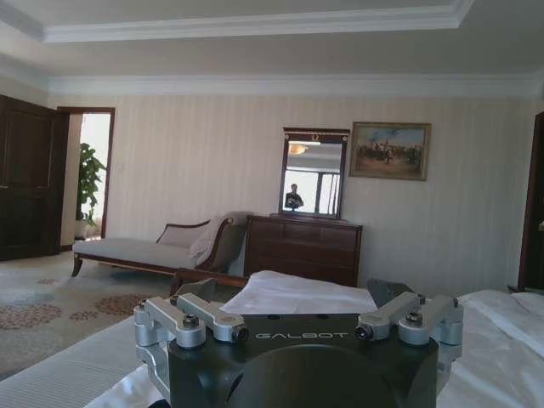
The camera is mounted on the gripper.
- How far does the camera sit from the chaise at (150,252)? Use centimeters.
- 353.8 centimeters
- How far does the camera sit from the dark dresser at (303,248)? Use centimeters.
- 330.3 centimeters
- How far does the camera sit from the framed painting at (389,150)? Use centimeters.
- 355.8 centimeters
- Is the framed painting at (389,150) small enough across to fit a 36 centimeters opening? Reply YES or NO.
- NO
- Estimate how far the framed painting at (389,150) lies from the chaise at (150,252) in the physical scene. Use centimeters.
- 276.0 centimeters
